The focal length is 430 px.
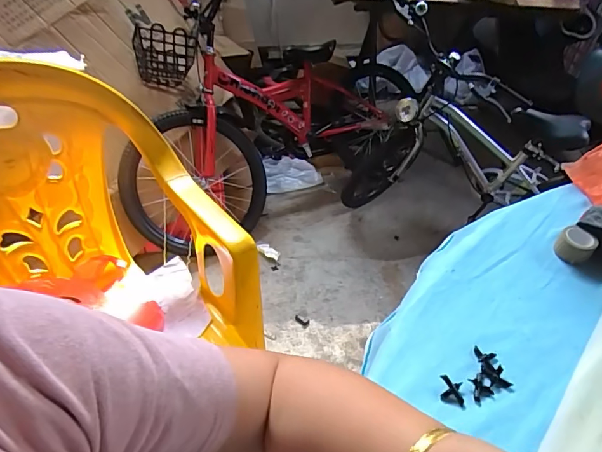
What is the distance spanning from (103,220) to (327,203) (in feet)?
3.51

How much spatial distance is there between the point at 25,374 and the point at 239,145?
5.145 ft

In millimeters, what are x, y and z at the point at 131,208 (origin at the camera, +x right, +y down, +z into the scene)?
(-576, -60, 1545)

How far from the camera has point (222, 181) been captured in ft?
5.39

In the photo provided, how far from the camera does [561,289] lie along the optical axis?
43.5cm

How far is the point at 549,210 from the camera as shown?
20.62 inches

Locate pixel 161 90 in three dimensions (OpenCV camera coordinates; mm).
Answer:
(-502, -493, 1638)

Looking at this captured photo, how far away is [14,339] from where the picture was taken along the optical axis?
200mm

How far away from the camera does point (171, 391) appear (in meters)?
0.26

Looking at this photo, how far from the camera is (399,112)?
1.38 metres

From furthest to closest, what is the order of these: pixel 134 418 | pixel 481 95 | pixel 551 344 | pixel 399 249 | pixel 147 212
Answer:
pixel 399 249 → pixel 147 212 → pixel 481 95 → pixel 551 344 → pixel 134 418

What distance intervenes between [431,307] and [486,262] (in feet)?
0.32

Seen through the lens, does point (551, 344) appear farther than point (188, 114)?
No

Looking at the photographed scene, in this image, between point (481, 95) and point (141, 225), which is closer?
point (481, 95)

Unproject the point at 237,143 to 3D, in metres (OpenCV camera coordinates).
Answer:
(-0.238, -0.315, 1.702)

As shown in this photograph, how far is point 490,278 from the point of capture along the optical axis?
0.45m

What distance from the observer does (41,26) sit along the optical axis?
1551 mm

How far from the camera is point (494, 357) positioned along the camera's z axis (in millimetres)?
371

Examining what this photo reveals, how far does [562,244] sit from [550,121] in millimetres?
1054

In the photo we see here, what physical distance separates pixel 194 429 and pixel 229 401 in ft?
0.10

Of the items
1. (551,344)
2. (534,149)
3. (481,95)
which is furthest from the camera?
(534,149)

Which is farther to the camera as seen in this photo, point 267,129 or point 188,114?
point 267,129

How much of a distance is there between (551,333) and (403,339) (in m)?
0.14
